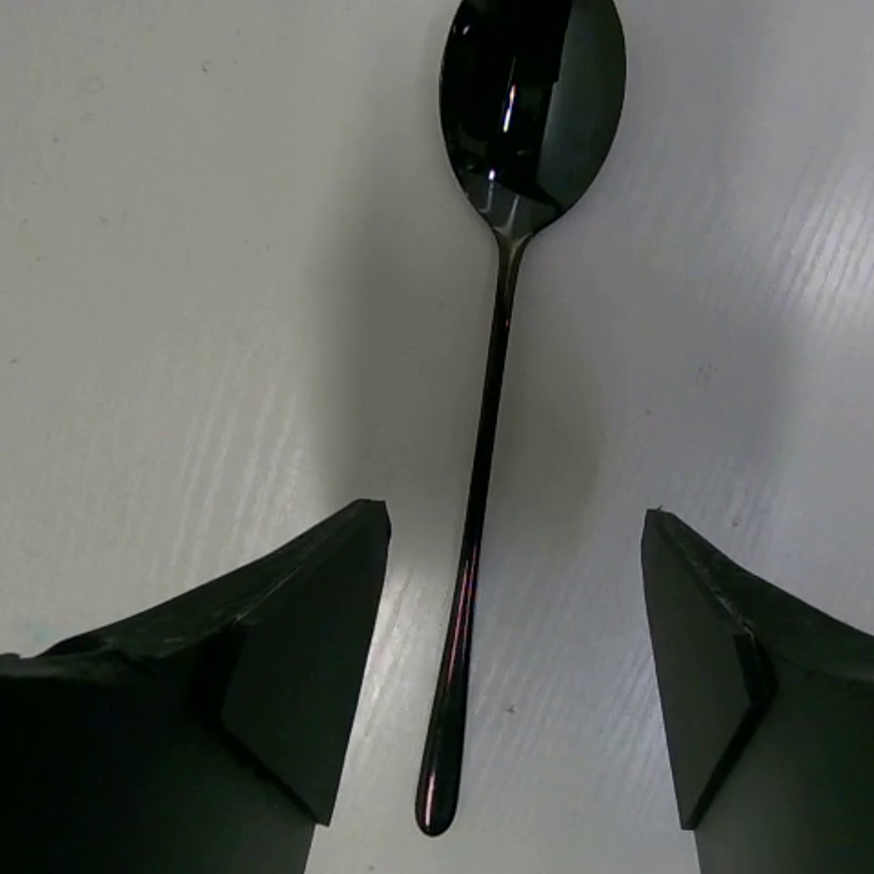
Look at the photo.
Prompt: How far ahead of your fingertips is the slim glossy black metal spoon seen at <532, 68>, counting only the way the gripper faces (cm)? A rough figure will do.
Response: 7

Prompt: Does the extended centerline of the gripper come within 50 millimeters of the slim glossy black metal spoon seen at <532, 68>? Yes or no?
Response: no

